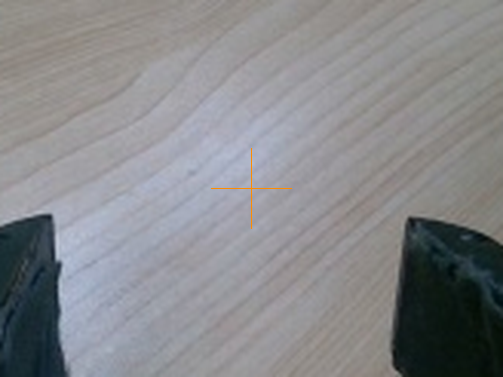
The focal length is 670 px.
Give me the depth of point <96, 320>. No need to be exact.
15 centimetres

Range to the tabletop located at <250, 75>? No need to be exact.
21 centimetres

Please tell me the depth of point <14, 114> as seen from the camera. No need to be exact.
18 centimetres

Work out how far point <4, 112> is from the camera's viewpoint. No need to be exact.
18 centimetres

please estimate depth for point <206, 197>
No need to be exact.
18 centimetres

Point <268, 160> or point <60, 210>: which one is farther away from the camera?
point <268, 160>

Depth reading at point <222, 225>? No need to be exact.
18 centimetres

